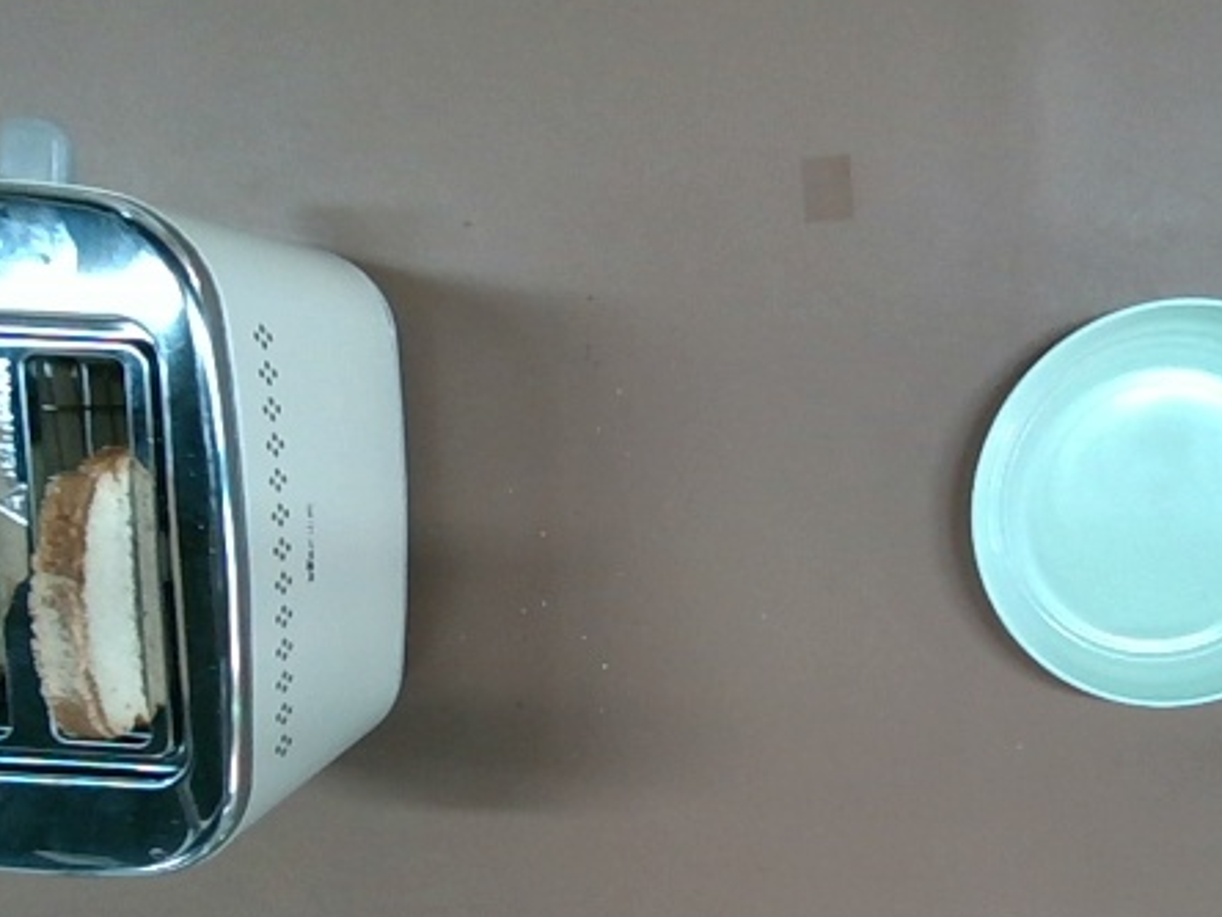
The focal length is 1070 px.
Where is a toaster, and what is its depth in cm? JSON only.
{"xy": [207, 348], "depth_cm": 36.0}
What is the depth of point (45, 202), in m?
0.350
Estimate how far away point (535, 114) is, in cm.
51.1
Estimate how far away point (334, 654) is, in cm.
45.9
